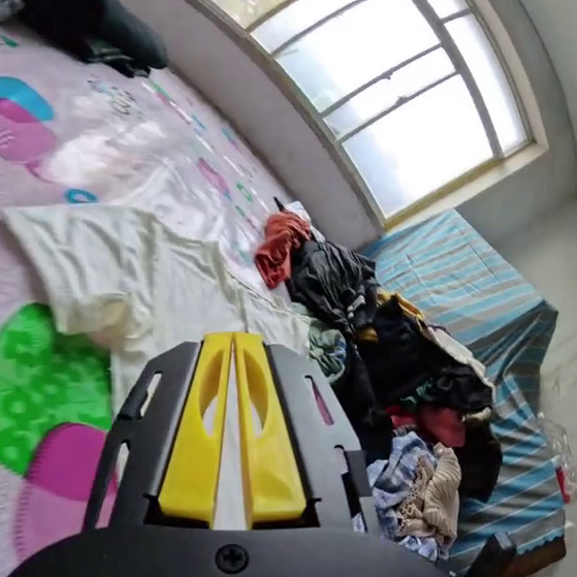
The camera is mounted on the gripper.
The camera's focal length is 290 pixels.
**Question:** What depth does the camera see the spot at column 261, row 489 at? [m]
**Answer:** Maybe 0.06 m.

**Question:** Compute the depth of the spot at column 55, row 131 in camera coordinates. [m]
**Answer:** I'd estimate 0.44 m.

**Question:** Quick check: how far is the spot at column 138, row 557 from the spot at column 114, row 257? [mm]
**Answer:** They're about 450 mm apart.

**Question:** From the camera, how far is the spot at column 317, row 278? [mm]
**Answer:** 1210 mm from the camera.

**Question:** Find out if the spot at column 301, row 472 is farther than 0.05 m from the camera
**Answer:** yes

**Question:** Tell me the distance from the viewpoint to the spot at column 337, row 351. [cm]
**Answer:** Around 106 cm.

